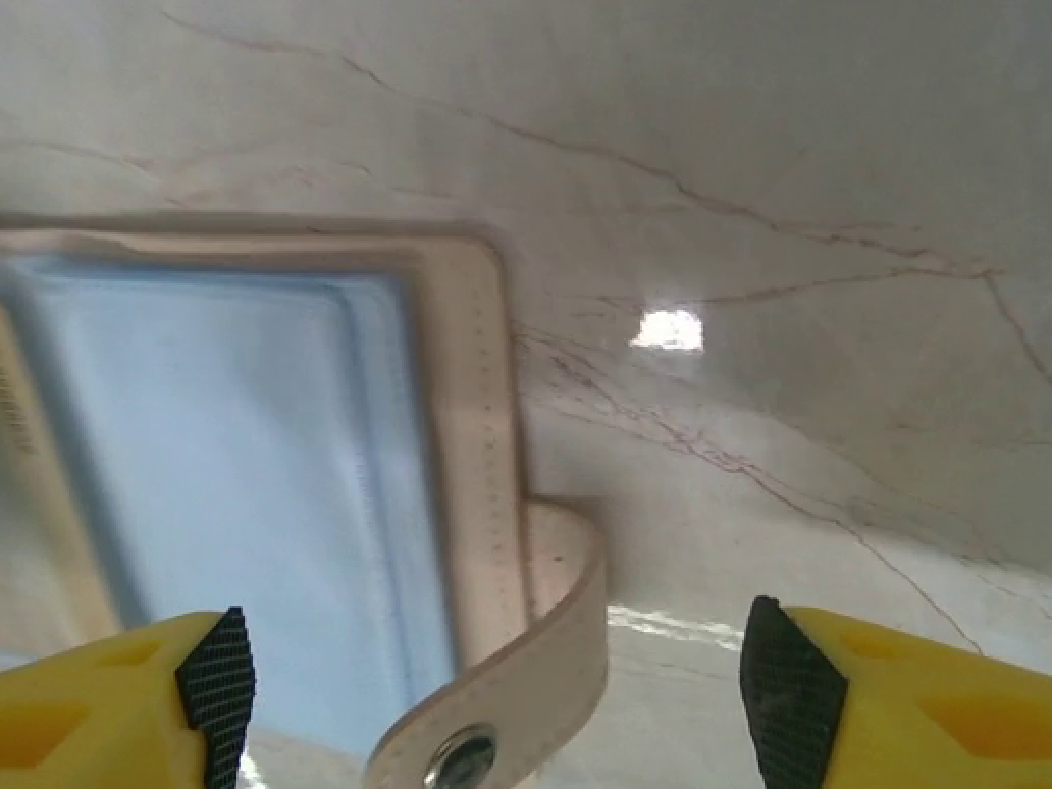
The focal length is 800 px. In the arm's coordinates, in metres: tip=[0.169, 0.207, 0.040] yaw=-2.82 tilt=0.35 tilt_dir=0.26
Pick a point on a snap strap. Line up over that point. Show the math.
Snap strap: pixel (494, 716)
Where the gripper would land: (519, 603)
Error right in the image ≈ -0.001 m
Error up in the image ≈ -0.011 m
Image right, in the arm's axes = (cos(yaw), sin(yaw)) = (cos(-2.82), sin(-2.82)) = (-0.949, -0.316)
Image up, in the arm's axes = (-sin(yaw), cos(yaw)) = (0.316, -0.949)
Move = error right × image right + error up × image up = -0.001 × (-0.949, -0.316) + (-0.011) × (0.316, -0.949) = (-0.003, 0.011) m
New position = tip + move = (0.169, 0.207) + (-0.003, 0.011) = (0.166, 0.218) m
Length of the move = √((-0.003)² + 0.011²) = 0.011 m
Lined up before the move (within 0.02 m)? 0.011 < 0.02, so yes
